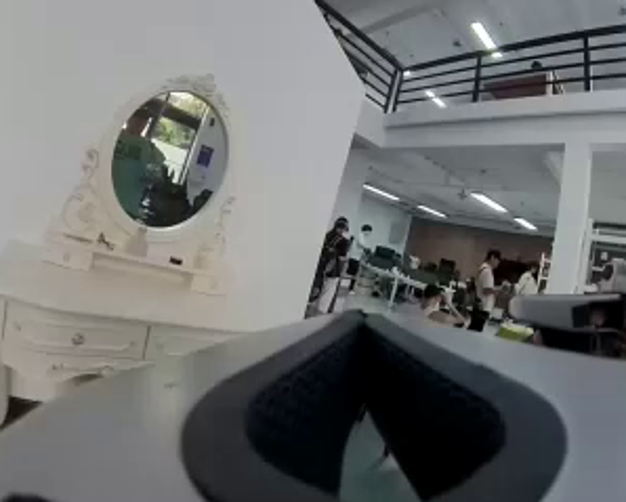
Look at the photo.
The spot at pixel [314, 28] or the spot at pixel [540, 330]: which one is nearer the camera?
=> The spot at pixel [540, 330].
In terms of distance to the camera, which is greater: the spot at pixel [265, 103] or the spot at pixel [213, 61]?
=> The spot at pixel [265, 103].
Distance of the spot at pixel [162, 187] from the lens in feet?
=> 4.3ft.
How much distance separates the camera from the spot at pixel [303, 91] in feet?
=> 5.2ft.
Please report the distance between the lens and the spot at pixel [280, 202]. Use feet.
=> 5.5ft.
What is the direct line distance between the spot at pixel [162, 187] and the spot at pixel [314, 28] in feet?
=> 4.0ft.
